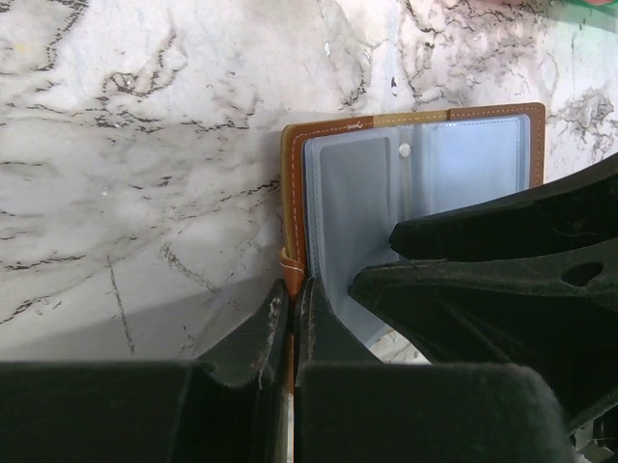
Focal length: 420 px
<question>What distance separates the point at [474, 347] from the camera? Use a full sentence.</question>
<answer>In camera coordinates, the point at [474, 347] has a depth of 0.140 meters.</answer>
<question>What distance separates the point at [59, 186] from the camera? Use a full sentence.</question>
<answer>In camera coordinates, the point at [59, 186] has a depth of 0.112 meters.</answer>
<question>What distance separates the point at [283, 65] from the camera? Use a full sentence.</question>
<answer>In camera coordinates, the point at [283, 65] has a depth of 0.148 meters.</answer>
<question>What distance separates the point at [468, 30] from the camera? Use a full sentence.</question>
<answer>In camera coordinates, the point at [468, 30] has a depth of 0.211 meters.</answer>
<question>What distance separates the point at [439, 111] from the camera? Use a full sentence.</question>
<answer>In camera coordinates, the point at [439, 111] has a depth of 0.185 meters.</answer>
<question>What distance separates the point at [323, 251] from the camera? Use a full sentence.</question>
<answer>In camera coordinates, the point at [323, 251] has a depth of 0.153 meters.</answer>
